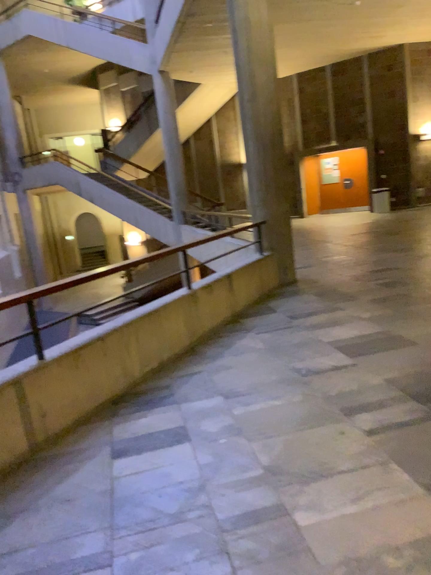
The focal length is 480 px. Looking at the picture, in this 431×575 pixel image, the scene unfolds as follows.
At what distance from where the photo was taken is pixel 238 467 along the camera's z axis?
240 cm

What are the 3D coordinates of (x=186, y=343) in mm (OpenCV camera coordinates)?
(-259, 575, 4395)

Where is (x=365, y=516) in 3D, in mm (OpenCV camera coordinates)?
(618, 960, 1947)

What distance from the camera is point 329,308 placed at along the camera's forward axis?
4.86 meters

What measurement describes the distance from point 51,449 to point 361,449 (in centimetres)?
177

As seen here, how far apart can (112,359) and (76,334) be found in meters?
0.36

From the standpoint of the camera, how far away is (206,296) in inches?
189

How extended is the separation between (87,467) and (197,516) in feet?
2.59

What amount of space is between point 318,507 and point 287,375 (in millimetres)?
1434

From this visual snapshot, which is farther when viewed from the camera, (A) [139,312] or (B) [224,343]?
(B) [224,343]

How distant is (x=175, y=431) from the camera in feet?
9.32

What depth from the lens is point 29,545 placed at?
6.66ft

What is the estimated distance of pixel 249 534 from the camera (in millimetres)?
1938

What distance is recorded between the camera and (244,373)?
3574 mm

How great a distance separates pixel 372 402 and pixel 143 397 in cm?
153

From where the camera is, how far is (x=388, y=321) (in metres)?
4.28

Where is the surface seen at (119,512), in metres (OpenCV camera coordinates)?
(-0.44, 1.05, 2.18)

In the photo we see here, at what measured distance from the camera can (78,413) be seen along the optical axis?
126 inches

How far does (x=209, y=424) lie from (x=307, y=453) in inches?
26.4
